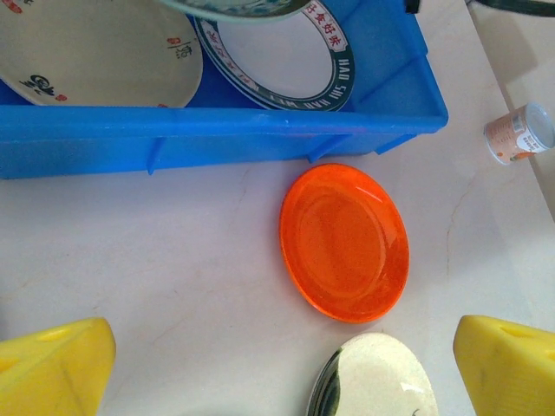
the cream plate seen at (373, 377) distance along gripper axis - 141 mm.
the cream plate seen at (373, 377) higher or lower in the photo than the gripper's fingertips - Lower.
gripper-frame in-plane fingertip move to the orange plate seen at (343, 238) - 61 mm right, 99 mm down.
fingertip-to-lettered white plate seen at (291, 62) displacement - 10 mm right, 55 mm up, 305 mm forward.
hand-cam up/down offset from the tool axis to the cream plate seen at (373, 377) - 200 mm down.
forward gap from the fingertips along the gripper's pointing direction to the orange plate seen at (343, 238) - 217 mm.
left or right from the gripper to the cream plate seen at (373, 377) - Right.
